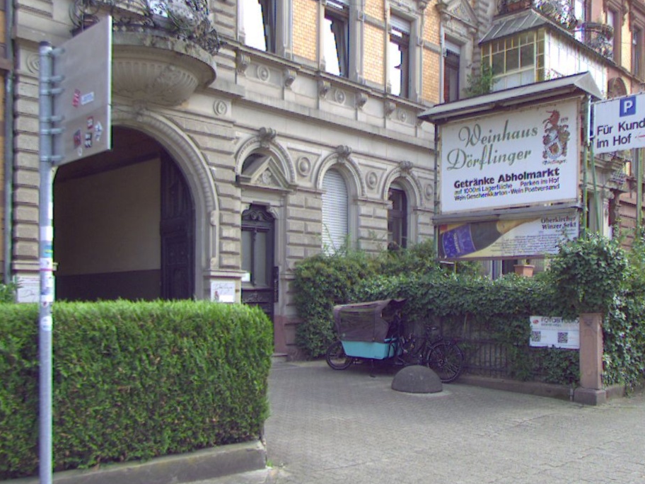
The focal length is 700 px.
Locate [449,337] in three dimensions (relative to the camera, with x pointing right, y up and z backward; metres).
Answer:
(2.07, -1.51, -11.45)

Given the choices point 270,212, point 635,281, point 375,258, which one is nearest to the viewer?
point 635,281

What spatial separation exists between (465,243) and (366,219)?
13.6 feet

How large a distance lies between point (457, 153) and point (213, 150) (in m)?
4.30

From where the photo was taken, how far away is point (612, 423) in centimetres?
845

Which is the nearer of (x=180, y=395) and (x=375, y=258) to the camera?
(x=180, y=395)

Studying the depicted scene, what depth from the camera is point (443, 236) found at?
12.2m

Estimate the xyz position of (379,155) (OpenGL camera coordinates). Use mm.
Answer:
(1291, 1879, -16230)

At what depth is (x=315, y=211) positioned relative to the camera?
14.6 metres

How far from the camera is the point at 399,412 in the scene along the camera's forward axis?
8.78 metres

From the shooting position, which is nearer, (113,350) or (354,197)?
(113,350)

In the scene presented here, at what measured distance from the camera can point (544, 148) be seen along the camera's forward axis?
11.1 metres

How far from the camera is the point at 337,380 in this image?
1116cm

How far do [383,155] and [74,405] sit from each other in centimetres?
1232

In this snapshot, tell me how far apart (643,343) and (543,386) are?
2066 mm

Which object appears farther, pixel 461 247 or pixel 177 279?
pixel 177 279

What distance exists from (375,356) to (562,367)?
10.5ft

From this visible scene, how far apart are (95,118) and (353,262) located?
10381 mm

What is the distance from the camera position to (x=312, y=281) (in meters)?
13.8

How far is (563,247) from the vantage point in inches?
414

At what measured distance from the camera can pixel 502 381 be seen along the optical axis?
35.8 feet

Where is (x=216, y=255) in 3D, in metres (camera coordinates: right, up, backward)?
(-1.91, -0.24, -12.58)

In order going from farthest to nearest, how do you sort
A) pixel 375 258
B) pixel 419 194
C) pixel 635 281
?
pixel 419 194
pixel 375 258
pixel 635 281
